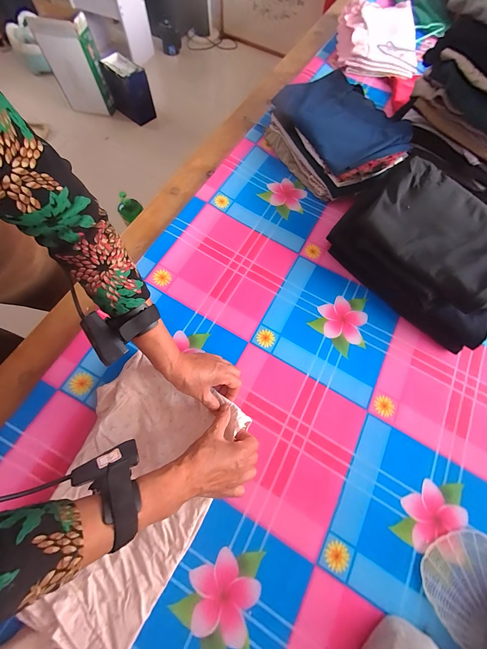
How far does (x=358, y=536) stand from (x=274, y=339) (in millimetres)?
329

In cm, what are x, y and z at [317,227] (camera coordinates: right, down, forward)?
(17.9, -24.0, 61.5)

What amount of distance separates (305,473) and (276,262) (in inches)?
15.91

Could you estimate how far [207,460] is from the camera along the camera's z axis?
35.1cm

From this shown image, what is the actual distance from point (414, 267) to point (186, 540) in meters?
0.57

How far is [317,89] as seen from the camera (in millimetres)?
606

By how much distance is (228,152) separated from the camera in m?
0.65

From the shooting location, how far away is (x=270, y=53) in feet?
5.80

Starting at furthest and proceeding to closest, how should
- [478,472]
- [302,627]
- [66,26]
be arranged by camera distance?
[66,26] > [478,472] > [302,627]

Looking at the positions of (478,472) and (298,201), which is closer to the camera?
(478,472)

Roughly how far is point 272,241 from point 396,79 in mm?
761

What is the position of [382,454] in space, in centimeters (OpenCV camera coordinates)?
(23.6, 21.5, 47.6)

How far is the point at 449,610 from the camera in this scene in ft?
1.37

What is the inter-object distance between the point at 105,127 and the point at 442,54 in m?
1.80

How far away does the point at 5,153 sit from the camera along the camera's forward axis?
208 mm

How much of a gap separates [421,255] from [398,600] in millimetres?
532

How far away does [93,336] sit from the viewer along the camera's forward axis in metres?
0.34

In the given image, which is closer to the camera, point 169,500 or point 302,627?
point 169,500

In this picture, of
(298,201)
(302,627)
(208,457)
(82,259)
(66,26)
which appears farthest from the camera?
(66,26)

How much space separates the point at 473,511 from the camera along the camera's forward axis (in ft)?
1.50

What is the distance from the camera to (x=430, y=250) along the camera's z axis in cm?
47.5

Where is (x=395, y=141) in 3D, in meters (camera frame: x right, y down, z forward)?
(0.352, -0.428, 0.572)

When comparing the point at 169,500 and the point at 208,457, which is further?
the point at 208,457
